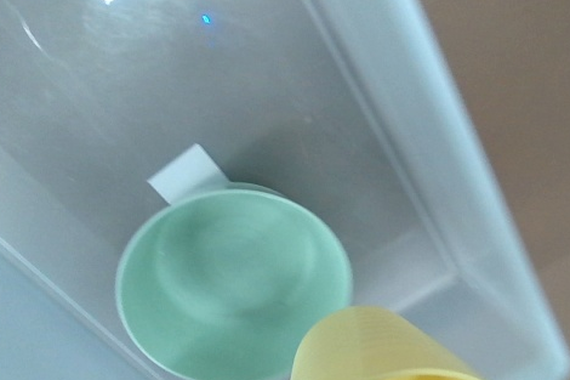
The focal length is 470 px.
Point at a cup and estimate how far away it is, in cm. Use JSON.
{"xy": [232, 272], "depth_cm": 29.1}
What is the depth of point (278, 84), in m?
0.243
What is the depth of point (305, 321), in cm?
30.5
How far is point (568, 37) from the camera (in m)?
0.260
